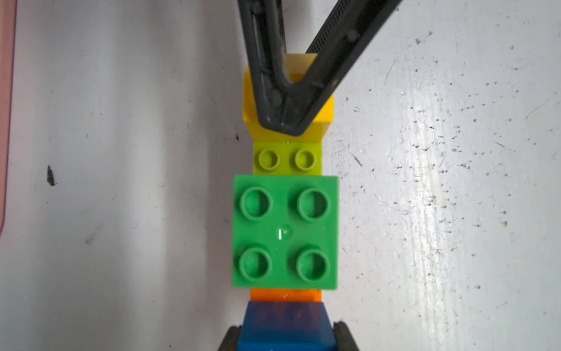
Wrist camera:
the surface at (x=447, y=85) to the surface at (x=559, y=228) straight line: 4.4 in
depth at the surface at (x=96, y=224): 7.0 in
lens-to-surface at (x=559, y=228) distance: 6.5 in
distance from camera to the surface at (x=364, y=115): 7.0 in
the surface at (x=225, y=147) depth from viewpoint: 7.0 in
